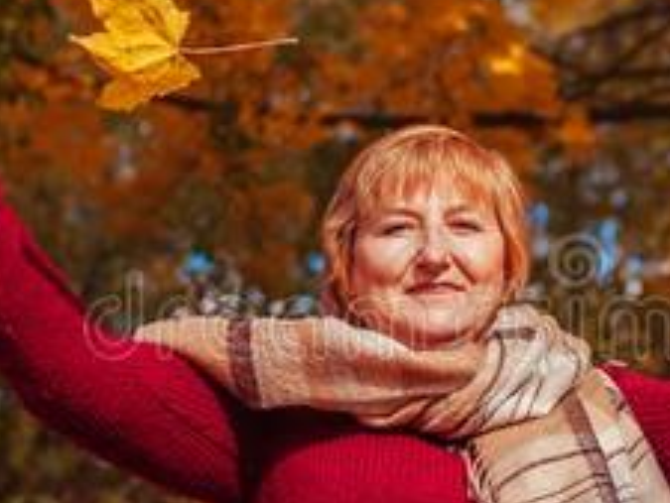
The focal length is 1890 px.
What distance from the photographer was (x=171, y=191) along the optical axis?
6.71 meters

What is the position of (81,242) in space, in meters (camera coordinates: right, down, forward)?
(-1.24, -0.04, 9.36)

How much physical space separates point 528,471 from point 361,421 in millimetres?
210

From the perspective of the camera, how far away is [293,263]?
275 inches

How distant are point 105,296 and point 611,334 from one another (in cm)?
289

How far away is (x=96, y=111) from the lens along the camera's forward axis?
207 inches

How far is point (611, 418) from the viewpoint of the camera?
91.5 inches

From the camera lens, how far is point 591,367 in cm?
241

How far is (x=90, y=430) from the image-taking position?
2.27m

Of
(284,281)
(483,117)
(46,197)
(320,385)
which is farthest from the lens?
(46,197)

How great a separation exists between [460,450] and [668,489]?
0.86 ft

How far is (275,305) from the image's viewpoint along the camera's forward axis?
4.54 metres

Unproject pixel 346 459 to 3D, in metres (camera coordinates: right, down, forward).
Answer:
(0.01, 0.25, 2.27)

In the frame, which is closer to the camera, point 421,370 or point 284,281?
point 421,370

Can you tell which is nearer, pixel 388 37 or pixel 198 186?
pixel 388 37

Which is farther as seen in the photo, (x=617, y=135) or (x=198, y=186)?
(x=617, y=135)

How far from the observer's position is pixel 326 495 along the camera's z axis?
225 cm

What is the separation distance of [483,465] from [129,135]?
5.39m

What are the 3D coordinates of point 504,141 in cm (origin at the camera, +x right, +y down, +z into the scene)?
(47, -31, 522)

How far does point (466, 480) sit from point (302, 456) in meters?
0.20

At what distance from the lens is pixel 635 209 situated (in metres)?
8.95

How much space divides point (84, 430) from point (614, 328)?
11.4 feet

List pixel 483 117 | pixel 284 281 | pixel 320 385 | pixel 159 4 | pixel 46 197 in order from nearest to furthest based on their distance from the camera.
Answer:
pixel 159 4 → pixel 320 385 → pixel 483 117 → pixel 284 281 → pixel 46 197
